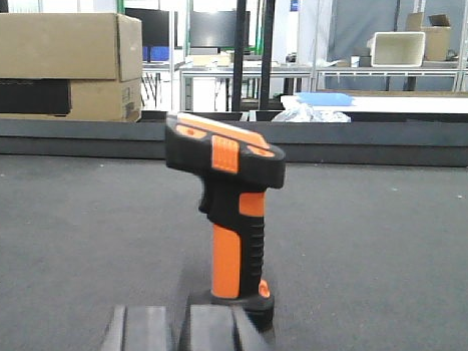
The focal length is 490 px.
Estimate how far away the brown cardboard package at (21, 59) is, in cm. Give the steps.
Real size ≈ 21.7 cm
Edge pixels: (21, 14), (21, 117)
Size in the image = 117 − 14 = 103 px
Depth = focal length × real size / size in the image = 490 × 21.7 / 103 = 103.2 cm
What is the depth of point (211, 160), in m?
0.375
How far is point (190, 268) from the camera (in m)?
0.561
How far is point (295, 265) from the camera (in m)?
0.566
